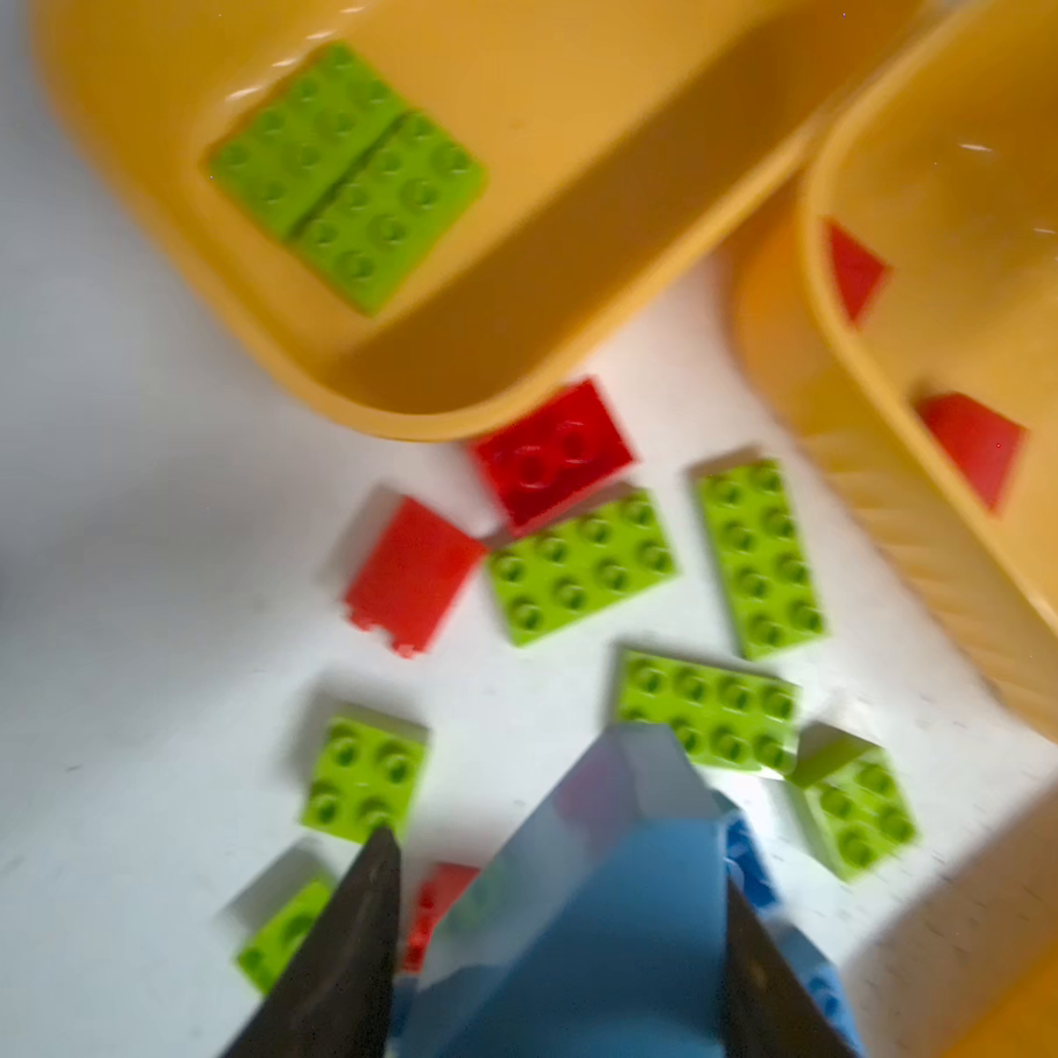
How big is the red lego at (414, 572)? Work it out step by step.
Physical size ≈ 3.8 cm
Edge pixels: (381, 627), (446, 522)
Apparent size = √((446 − 381)² + (627 − 522)²) = 123 px
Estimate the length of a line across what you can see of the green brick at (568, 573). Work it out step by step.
Physical size ≈ 6.1 cm
Edge pixels: (500, 602), (663, 533)
Apparent size = √((663 − 500)² + (602 − 533)²) = 177 px
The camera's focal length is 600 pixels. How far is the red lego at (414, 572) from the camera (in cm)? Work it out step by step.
Distance from the camera = focal length × physical size ÷ apparent size = 600 × 3.8 ÷ 123 = 18.5 cm
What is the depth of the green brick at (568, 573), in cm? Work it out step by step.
Distance from the camera = focal length × physical size ÷ apparent size = 600 × 6.1 ÷ 177 = 20.7 cm
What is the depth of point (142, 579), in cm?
19.6
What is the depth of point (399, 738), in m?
0.185
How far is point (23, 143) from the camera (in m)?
0.202
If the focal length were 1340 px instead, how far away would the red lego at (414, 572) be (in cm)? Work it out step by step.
Distance from the camera = focal length × physical size ÷ apparent size = 1340 × 3.8 ÷ 123 = 41.4 cm
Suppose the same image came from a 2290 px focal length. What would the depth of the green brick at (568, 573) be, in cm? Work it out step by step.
Distance from the camera = focal length × physical size ÷ apparent size = 2290 × 6.1 ÷ 177 = 78.9 cm
